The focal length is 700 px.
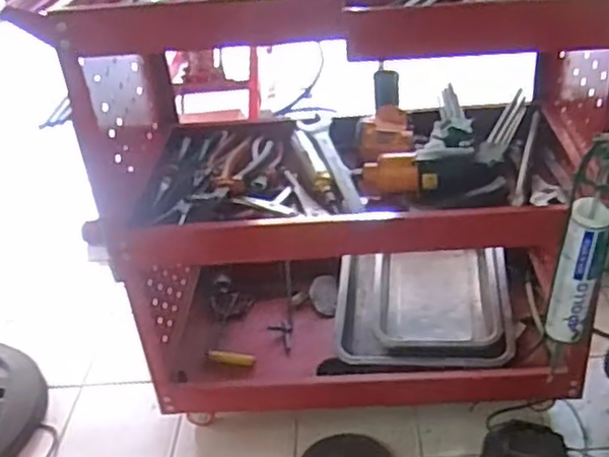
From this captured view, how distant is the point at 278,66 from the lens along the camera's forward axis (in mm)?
2159

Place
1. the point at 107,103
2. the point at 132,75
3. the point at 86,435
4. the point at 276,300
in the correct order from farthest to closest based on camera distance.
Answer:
the point at 276,300 > the point at 86,435 > the point at 132,75 > the point at 107,103

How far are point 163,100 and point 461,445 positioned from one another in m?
0.729

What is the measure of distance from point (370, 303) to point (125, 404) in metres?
0.466

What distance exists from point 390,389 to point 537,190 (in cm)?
39.8

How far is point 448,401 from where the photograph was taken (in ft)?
3.791

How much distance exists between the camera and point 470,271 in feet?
4.150

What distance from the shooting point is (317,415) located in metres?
1.158

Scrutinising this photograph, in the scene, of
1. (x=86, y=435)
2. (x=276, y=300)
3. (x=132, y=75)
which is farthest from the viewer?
(x=276, y=300)

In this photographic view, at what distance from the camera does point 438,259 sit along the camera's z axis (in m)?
1.297

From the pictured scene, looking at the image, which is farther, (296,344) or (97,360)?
(97,360)

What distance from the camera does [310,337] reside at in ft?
4.040

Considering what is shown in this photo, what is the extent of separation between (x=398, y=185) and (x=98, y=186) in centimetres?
42.3

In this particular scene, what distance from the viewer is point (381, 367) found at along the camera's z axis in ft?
3.668

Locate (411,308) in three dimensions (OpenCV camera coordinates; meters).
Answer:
(0.186, 0.138, 1.215)

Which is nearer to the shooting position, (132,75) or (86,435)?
(132,75)

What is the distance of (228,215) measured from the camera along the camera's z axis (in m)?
1.026

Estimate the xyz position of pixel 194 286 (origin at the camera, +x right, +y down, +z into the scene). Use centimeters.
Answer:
(-20.2, 10.7, 130.2)

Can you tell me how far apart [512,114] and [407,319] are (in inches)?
15.04

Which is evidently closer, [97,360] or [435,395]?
[435,395]

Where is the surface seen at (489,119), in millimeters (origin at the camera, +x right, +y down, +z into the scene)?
(297, -175, 1116)

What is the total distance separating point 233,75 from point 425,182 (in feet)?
3.639

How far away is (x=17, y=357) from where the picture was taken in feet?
4.289
